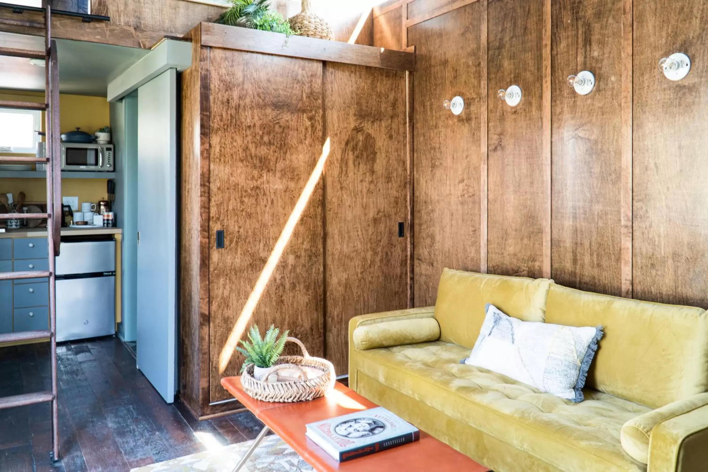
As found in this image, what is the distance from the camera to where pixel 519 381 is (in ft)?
8.61

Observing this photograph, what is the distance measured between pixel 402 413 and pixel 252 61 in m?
2.23

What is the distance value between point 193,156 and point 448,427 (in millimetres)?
2111

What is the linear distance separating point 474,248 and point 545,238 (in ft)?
1.84

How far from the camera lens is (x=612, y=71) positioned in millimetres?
2828

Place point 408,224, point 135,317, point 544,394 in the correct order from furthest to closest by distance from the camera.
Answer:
point 135,317
point 408,224
point 544,394

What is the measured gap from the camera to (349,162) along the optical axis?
3973 mm

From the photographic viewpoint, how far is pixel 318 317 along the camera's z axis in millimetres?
3838

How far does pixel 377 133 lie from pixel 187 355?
1.97 metres

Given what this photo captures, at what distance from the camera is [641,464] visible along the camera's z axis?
1793mm

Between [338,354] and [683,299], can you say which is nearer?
[683,299]

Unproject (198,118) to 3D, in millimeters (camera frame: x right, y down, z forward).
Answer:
(-909, -685, 3377)

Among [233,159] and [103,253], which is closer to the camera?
[233,159]

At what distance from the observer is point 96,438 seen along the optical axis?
3.12 meters

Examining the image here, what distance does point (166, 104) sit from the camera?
3.63 meters

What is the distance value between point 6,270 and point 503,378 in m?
4.21

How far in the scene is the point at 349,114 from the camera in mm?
3963

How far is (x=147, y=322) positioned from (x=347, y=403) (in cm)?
225

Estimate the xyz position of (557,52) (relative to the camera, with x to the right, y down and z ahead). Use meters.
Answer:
(1.10, -0.99, 3.11)

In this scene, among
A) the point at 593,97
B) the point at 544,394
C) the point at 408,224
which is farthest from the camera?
the point at 408,224

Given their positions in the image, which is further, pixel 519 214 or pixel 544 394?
pixel 519 214

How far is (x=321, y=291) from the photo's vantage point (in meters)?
3.85

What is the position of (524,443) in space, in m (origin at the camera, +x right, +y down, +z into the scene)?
(0.63, 0.77, 2.15)
